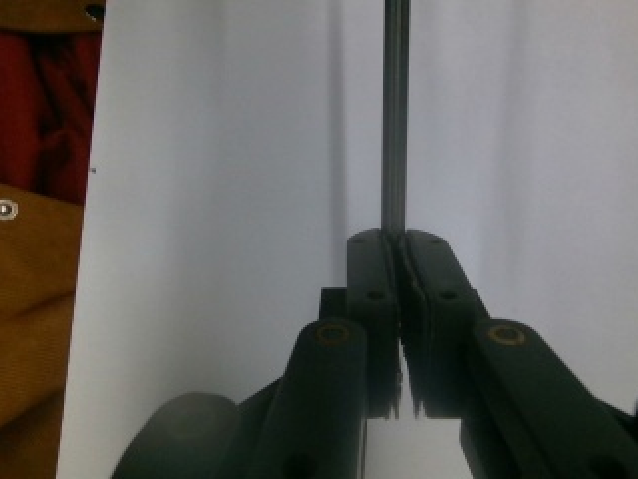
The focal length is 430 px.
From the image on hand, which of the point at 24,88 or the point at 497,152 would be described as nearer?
the point at 497,152

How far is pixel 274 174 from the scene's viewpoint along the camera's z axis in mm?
180

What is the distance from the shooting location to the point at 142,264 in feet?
0.608

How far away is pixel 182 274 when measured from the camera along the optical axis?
7.20 inches

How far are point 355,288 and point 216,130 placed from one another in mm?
126

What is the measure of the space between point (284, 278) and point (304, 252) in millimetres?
13

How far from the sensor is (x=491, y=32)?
0.171m

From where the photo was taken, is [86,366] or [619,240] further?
[86,366]

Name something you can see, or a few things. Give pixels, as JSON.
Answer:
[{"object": "thin dark rod", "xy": [393, 110]}]

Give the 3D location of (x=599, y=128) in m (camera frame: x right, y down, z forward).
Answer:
(0.111, -0.044, 0.163)

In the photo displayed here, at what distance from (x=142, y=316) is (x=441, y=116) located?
0.147 metres

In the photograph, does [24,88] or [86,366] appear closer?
[86,366]

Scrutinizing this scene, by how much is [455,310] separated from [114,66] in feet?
0.606

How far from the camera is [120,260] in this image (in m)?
0.187

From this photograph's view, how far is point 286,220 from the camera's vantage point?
0.178 m

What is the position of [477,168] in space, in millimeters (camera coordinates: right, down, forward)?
(64, -28, 169)

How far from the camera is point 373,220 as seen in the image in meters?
0.173

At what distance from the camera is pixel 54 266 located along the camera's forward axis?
0.746ft
